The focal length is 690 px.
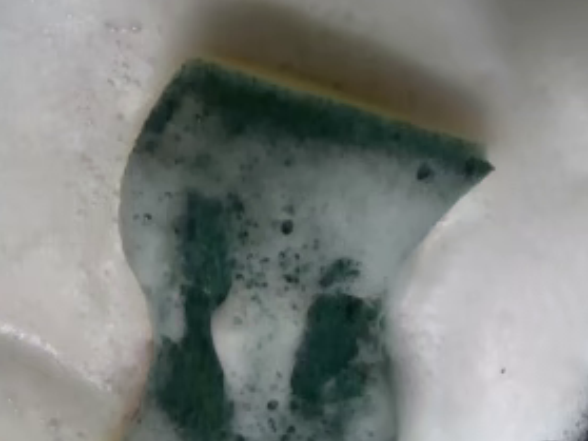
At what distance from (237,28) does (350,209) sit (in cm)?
4.7

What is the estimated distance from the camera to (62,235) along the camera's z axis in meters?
0.168

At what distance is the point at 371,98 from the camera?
6.13 inches

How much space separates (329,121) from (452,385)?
0.257 ft

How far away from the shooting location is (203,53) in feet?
0.497

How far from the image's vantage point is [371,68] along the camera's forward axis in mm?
154

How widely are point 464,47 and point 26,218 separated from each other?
11.2cm

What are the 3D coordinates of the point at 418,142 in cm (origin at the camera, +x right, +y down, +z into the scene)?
(2.6, -1.6, 14.5)

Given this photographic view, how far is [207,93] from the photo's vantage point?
0.142 metres

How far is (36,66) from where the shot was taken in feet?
0.513

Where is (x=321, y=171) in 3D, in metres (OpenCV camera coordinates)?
(0.005, -0.010, 0.144)

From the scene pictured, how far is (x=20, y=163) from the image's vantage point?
0.165 meters

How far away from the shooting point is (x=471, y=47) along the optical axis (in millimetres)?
151

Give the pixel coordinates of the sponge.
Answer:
(275, 351)

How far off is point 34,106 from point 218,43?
4.7 centimetres
